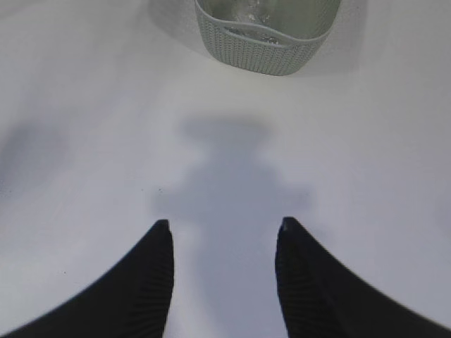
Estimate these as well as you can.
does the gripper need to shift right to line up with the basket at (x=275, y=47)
Yes.

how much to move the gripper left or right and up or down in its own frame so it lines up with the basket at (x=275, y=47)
Right by 58mm; up by 27mm.

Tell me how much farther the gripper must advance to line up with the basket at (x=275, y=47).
271mm.

